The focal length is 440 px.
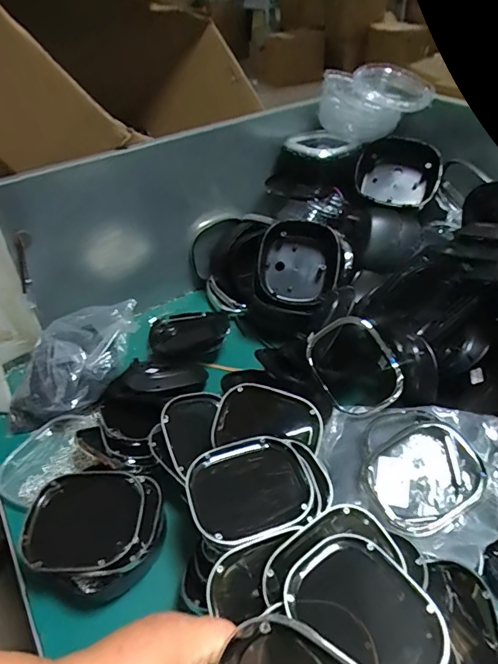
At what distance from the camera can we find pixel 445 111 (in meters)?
0.901

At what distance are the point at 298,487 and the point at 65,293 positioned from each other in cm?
54.8

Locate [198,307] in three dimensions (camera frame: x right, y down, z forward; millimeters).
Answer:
(-108, -53, 951)

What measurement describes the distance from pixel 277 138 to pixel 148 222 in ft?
0.955

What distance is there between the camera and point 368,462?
573 millimetres

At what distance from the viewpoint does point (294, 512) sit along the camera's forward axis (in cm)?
50.8

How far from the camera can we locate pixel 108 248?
833 millimetres

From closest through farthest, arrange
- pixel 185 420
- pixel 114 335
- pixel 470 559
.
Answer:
pixel 470 559, pixel 185 420, pixel 114 335

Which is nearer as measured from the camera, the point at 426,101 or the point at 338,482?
the point at 338,482

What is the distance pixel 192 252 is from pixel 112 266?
161mm

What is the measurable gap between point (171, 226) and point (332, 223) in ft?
1.056

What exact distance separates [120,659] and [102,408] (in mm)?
491

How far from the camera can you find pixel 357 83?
80.2 centimetres

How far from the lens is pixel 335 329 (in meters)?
0.651

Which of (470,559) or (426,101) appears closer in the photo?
(470,559)

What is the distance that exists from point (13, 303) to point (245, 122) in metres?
0.510

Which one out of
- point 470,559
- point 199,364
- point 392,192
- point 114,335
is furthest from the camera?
point 392,192

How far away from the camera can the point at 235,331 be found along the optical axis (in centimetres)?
86.4

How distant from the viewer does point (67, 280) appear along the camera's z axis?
804 millimetres

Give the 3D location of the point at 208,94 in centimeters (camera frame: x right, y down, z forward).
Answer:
(-11.0, -64.6, 120.7)

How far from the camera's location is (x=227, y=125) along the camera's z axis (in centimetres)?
76.9

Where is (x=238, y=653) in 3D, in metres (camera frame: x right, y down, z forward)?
(-0.007, 0.204, 0.282)
